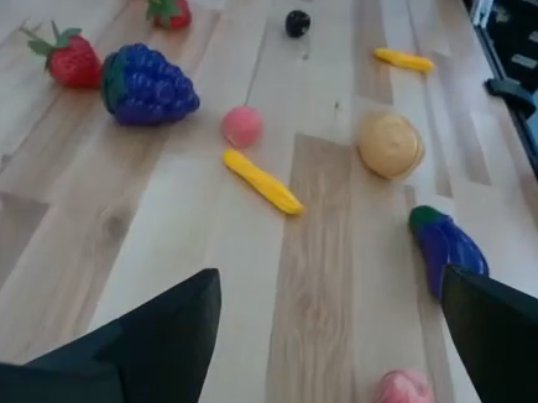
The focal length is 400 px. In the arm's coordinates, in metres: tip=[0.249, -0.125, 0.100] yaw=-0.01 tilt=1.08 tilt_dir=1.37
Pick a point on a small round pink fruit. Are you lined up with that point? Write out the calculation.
Small round pink fruit: pixel (243, 123)
Spot straight below the gripper: (239, 394)
Gap right in the picture ≈ -0.017 m
Gap up in the picture ≈ 0.169 m
Picture right, in the arm's axes = (cos(yaw), sin(yaw)) = (cos(-0.01), sin(-0.01)) = (1.000, -0.010)
Picture up, in the arm's axes = (-sin(yaw), cos(yaw)) = (0.010, 1.000)
Move = gap right · picture right + gap up · picture up = -0.017 · (1.000, -0.010) + 0.169 · (0.010, 1.000) = (-0.015, 0.169) m
New position = tip + move = (0.249, -0.125) + (-0.015, 0.169) = (0.234, 0.044) m
Distance to move = √((-0.015)² + 0.169²) = 0.170 m
Lined up (within 0.02 m)? 0.170 ≥ 0.02, so no
